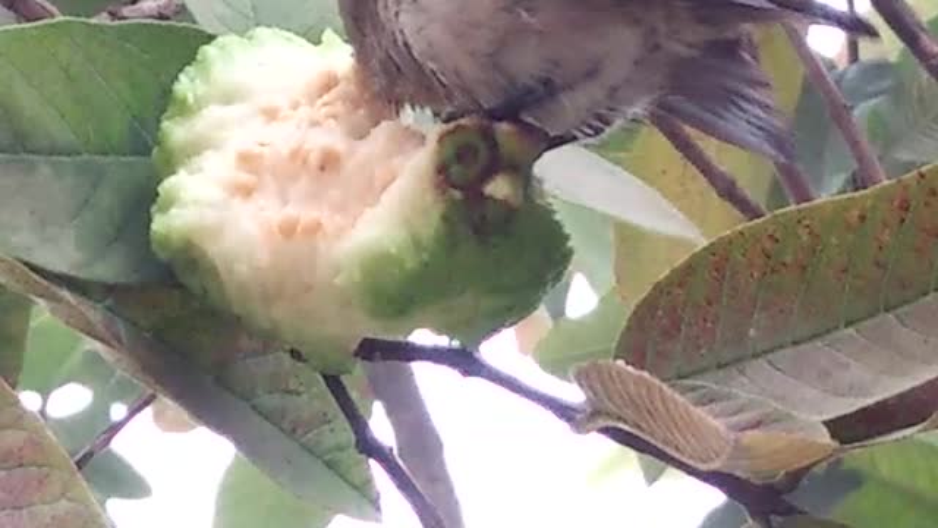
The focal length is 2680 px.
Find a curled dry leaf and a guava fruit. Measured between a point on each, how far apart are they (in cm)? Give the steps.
Curled dry leaf: at (702, 423), depth: about 37.5 cm
Guava fruit: at (342, 204), depth: about 42.7 cm
Difference in the image plane: about 6.2 cm
Depth difference = 42.7 - 37.5 = 5.2 cm
Total distance = sqrt(difference in the image plane^2 + depth difference^2) = sqrt(6.2^2 + 5.2^2) = 8.1 cm
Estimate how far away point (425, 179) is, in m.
0.413
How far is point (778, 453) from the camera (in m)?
0.381
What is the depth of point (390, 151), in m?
0.438
